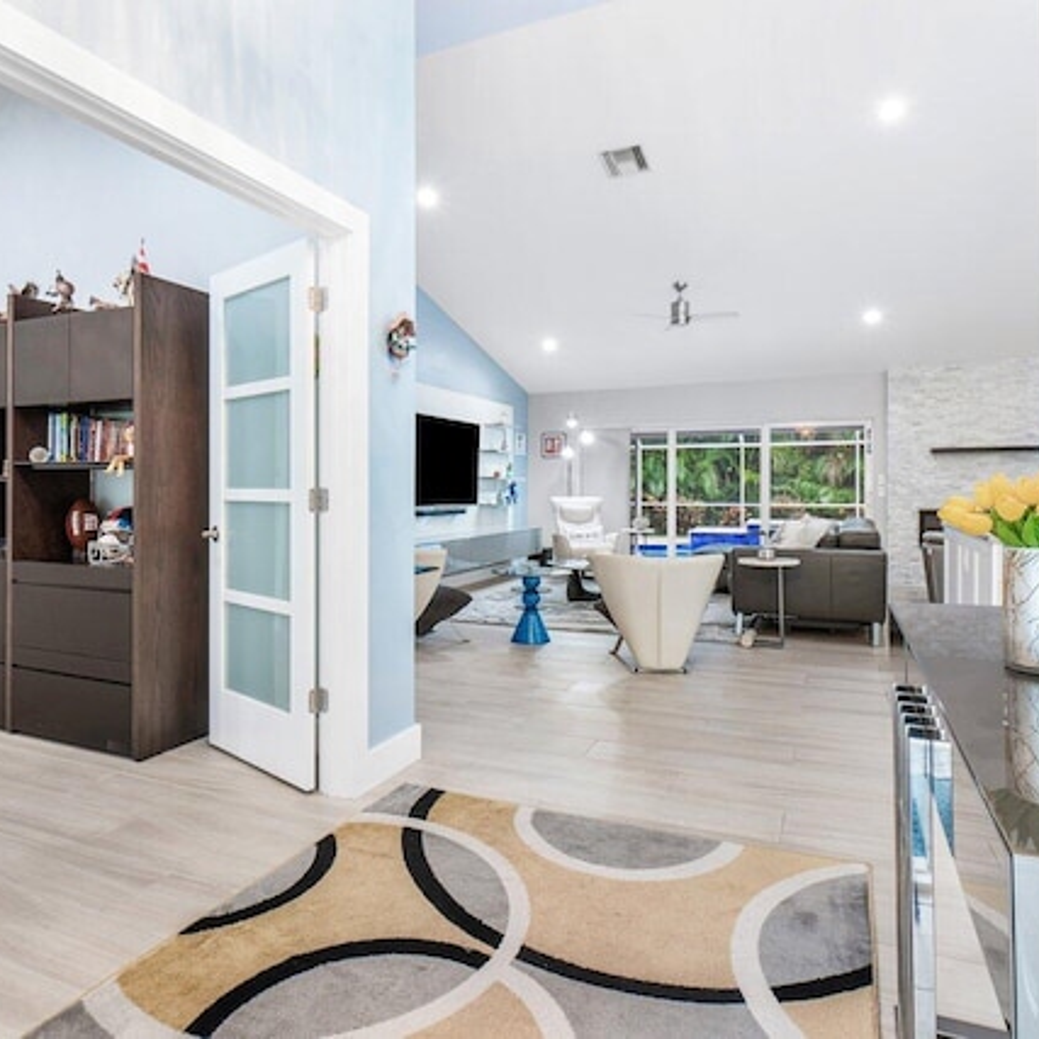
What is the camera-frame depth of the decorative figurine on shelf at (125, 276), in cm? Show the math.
Opposite edges: (145, 241), (90, 306)
True size parallel to the image plane ≈ 39.0 cm
Size in the image = √((145 - 90)² + (306 - 241)²) = 85 px
Focal length ≈ 750 px
Distance from the camera = focal length × true size / size in the image = 750 × 39.0 / 85 = 344.1 cm
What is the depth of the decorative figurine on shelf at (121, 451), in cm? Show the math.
Opposite edges: (120, 422), (120, 475)
True size parallel to the image plane ≈ 23.3 cm
Size in the image = 475 - 422 = 53 px
Distance from the camera = focal length × true size / size in the image = 750 × 23.3 / 53 = 329.7 cm
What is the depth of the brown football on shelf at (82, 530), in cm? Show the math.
Opposite edges: (82, 498), (82, 562)
True size parallel to the image plane ≈ 30.5 cm
Size in the image = 562 - 498 = 64 px
Distance from the camera = focal length × true size / size in the image = 750 × 30.5 / 64 = 357.4 cm
